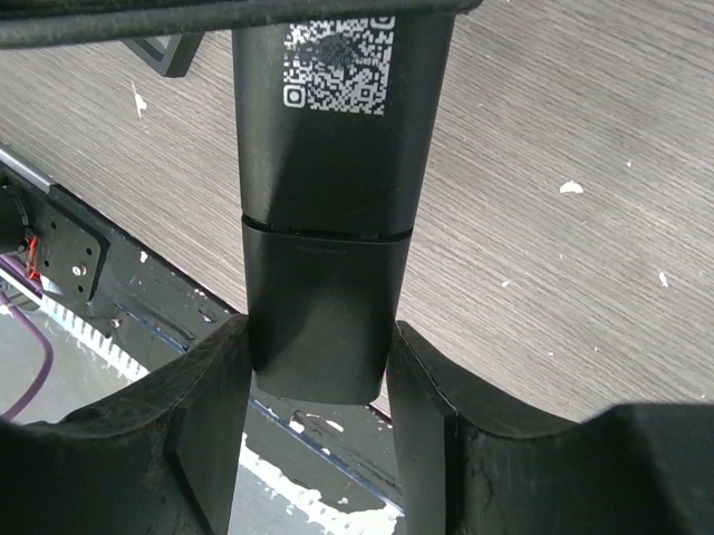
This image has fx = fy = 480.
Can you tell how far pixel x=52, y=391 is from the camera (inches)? 19 inches.
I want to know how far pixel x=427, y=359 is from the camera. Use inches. 4 inches.
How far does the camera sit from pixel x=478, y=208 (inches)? 11 inches.
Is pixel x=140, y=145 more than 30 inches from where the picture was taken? Nope.
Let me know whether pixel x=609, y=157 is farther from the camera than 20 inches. Nope.
